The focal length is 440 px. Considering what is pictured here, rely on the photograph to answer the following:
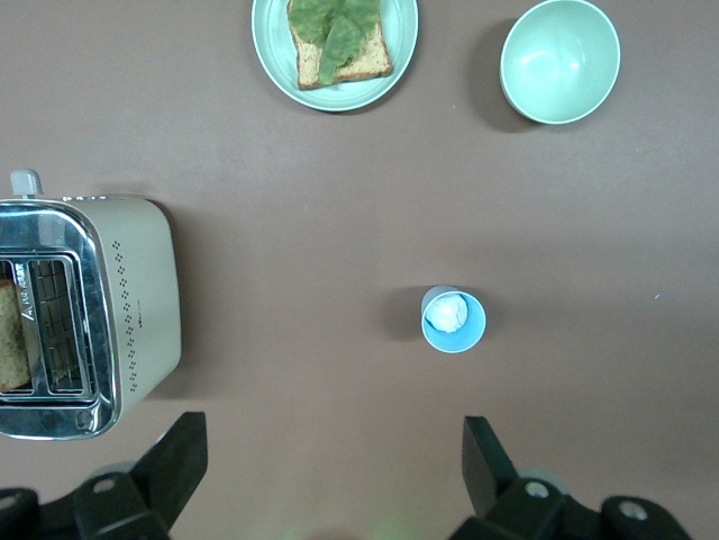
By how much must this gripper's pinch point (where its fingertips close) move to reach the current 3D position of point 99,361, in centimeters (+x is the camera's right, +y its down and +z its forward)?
(-26.0, 2.7, 27.9)

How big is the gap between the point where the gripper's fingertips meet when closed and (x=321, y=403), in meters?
0.490

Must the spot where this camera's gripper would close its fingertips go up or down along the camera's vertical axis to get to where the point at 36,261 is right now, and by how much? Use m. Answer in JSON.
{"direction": "up", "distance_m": 0.075}

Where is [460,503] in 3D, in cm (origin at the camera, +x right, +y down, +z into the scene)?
(14.9, 35.1, 66.6)

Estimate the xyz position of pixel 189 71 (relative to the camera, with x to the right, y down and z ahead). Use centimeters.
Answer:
(-22.1, -25.9, 55.0)

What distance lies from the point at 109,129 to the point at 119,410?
1.168 ft

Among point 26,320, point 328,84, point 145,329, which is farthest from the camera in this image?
point 328,84

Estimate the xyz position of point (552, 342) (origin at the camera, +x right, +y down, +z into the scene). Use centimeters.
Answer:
(26.8, 9.6, 61.4)

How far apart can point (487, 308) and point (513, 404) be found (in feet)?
0.499

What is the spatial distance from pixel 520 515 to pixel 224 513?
0.707 meters

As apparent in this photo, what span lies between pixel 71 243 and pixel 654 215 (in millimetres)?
693

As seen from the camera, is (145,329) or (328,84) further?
(328,84)

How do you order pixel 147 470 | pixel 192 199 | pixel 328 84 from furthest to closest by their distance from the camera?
pixel 192 199 → pixel 328 84 → pixel 147 470

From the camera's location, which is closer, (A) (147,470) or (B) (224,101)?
(A) (147,470)

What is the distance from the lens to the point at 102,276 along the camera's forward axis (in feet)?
1.404

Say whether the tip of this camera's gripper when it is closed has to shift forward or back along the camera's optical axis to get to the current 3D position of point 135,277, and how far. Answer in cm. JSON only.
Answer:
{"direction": "forward", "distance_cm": 31.6}

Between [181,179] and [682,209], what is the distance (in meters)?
0.669

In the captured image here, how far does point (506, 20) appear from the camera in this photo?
534mm

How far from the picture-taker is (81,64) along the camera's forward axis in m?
0.550

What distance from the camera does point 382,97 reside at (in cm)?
55.3

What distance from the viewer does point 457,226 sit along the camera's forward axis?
1.916ft

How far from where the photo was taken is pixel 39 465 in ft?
2.164

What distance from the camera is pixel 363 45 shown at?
1.695 feet

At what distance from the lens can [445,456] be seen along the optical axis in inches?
25.60

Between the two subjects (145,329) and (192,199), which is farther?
(192,199)

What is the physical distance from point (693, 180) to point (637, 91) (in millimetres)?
140

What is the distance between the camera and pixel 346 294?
604 mm
